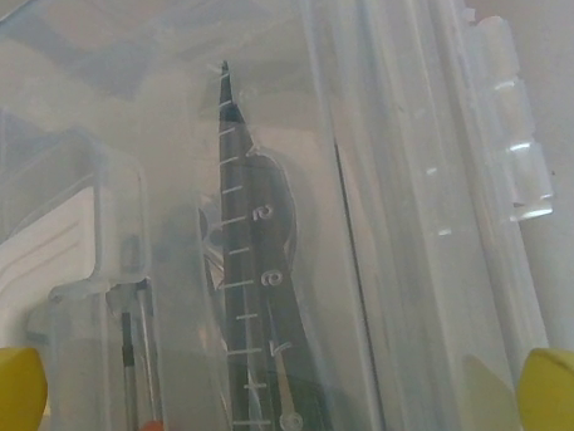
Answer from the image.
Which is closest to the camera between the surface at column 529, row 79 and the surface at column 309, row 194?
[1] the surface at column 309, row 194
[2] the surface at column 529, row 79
2
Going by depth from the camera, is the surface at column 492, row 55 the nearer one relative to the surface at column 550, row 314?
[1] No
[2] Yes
2
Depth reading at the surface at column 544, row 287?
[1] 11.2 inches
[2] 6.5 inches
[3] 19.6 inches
2
